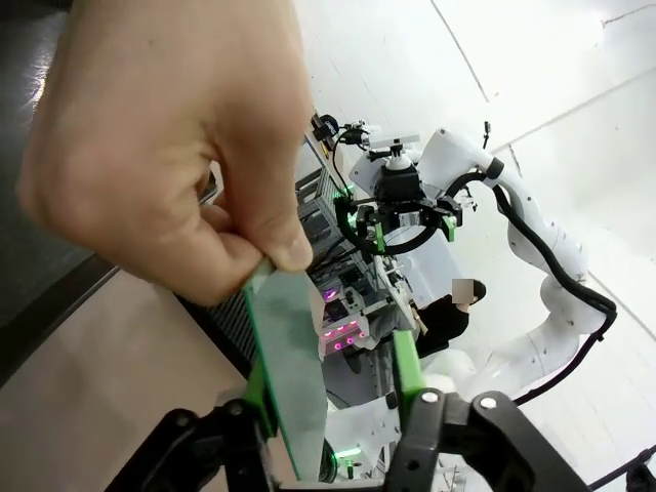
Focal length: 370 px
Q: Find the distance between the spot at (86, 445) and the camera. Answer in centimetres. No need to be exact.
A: 23 cm
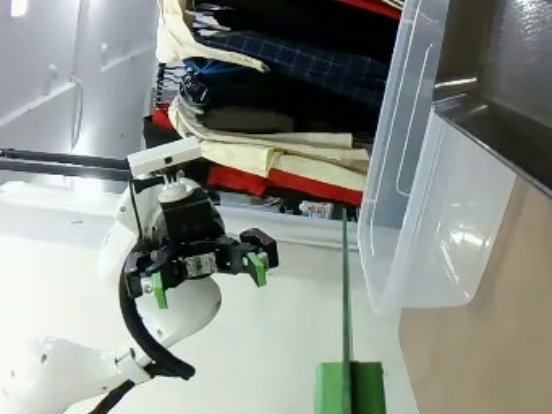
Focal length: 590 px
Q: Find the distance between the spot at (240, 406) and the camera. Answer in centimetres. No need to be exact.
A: 195 cm
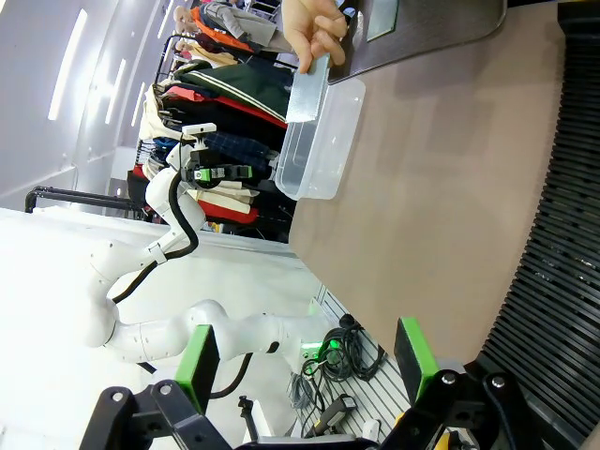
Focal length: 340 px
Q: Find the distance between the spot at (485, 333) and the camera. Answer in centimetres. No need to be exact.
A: 37 cm
